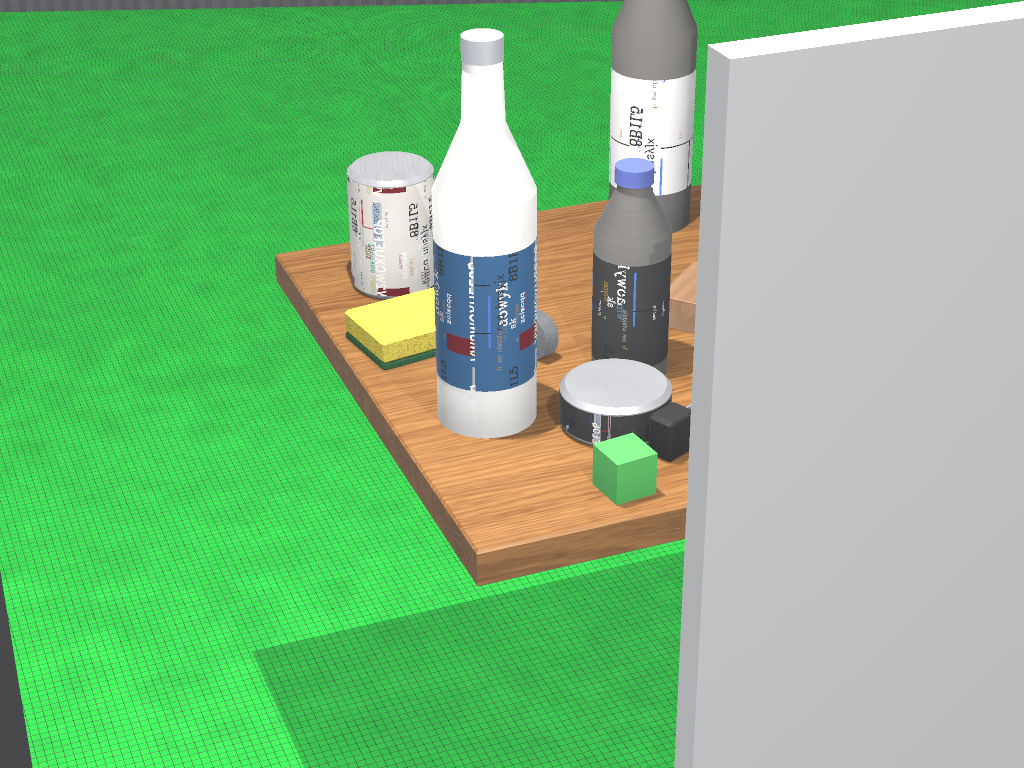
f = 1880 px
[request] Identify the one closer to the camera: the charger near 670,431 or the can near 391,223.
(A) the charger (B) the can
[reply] A
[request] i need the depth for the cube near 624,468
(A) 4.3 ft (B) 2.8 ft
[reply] A
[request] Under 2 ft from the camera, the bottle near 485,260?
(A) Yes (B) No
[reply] B
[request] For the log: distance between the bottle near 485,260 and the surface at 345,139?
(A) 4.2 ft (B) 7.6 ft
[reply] B
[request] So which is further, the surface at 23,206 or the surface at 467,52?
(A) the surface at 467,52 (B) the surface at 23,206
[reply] B
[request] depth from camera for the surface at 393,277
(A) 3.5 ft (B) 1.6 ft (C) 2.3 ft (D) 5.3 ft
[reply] D
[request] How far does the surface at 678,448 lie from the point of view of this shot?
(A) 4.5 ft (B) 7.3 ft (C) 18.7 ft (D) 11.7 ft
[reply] A
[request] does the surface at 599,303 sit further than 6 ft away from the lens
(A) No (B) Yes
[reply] A
